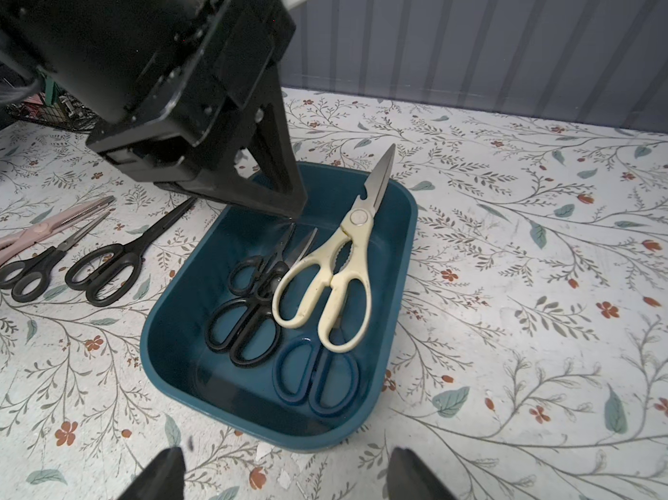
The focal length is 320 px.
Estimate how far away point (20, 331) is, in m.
0.320
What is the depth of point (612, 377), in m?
0.248
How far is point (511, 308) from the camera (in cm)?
29.1
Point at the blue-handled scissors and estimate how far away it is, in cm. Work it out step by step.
Position in the image: (315, 374)
Endpoints: (297, 404), (332, 352)
Size in pixels = √((332 - 297)² + (404 - 352)²) = 63 px
Physical size ≈ 4.9 cm
Distance from the camera = focal length · physical size / size in pixels = 320 · 4.9 / 63 = 24.9 cm
